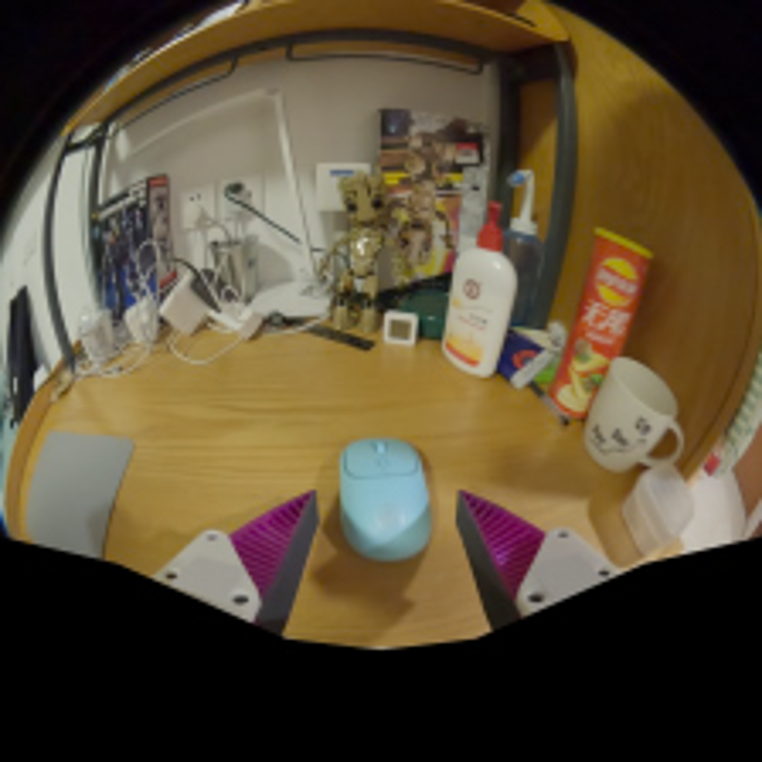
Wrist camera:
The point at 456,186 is 0.221 meters above the table.
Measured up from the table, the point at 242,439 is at 0.000 meters.
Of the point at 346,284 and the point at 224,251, the point at 346,284 is lower.
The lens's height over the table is 0.208 meters.
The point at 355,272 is 0.079 meters above the table.
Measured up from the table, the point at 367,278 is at 0.073 meters.
